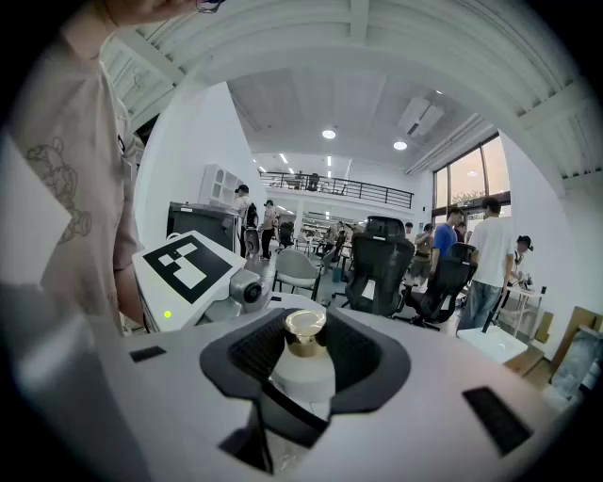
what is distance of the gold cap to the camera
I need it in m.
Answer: 0.09 meters
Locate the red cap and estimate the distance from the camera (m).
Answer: I can't tell, because I don't see any red cap.
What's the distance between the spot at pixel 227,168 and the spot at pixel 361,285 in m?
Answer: 2.87 meters
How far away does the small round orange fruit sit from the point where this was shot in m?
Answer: I can't find the small round orange fruit in this picture.
